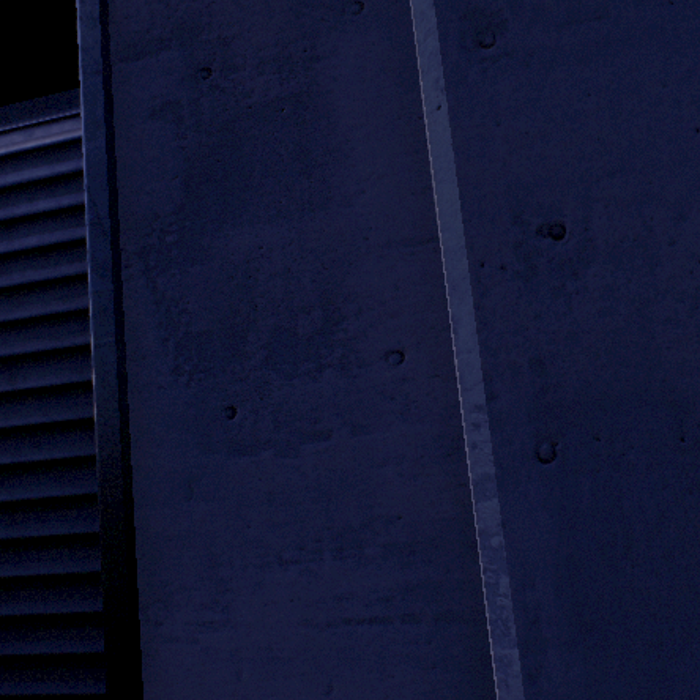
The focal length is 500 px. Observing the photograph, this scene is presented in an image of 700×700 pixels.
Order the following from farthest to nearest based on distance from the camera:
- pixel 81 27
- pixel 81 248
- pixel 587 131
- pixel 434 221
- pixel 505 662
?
1. pixel 81 248
2. pixel 81 27
3. pixel 434 221
4. pixel 587 131
5. pixel 505 662

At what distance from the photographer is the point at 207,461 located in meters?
1.43

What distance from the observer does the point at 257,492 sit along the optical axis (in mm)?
1385

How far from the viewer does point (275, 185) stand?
151cm

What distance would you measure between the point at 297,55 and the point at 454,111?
0.62m

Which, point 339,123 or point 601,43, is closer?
point 601,43

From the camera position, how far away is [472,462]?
44.4 inches

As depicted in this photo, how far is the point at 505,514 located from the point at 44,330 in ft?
5.82

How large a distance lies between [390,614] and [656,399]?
0.82 metres

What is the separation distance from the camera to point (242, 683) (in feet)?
4.33

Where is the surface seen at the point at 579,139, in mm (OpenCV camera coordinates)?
(511, -465, 1143)

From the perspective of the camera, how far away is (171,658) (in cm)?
136

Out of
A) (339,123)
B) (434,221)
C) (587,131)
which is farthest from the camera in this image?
(339,123)

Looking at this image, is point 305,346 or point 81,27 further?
point 81,27

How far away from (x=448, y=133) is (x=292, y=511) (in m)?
1.04

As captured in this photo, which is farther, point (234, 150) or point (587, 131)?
point (234, 150)

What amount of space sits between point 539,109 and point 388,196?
43cm

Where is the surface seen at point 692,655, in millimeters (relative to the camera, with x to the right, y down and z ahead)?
(675, 602, 955)

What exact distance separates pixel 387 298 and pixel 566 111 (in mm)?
601

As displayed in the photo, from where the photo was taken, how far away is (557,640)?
1004 mm

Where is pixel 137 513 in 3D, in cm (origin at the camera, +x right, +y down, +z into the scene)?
(-61, 48, 144)

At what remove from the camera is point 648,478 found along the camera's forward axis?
1.02 meters

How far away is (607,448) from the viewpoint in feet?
3.41
